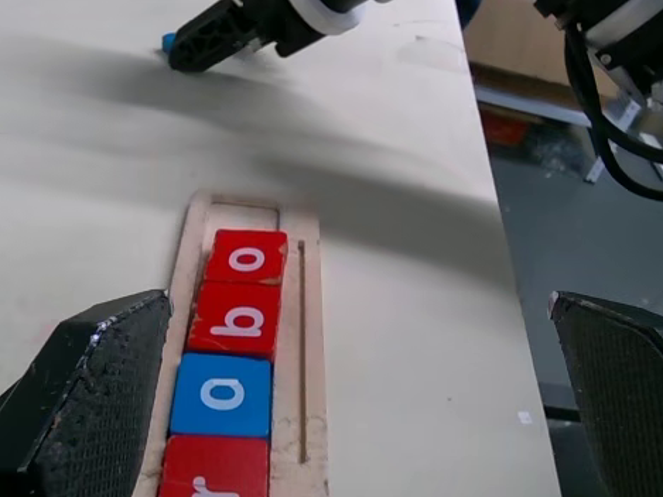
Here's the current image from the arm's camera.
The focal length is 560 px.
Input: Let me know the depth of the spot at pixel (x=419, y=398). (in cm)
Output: About 20.9 cm from the camera.
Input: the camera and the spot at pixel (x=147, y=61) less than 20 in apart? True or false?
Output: true
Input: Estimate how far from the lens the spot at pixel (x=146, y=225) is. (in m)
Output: About 0.247 m.
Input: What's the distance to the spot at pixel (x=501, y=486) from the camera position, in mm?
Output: Somewhere near 190 mm.
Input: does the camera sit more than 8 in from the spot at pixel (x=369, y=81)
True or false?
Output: true
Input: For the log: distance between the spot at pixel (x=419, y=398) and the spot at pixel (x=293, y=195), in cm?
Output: Close to 12.3 cm.
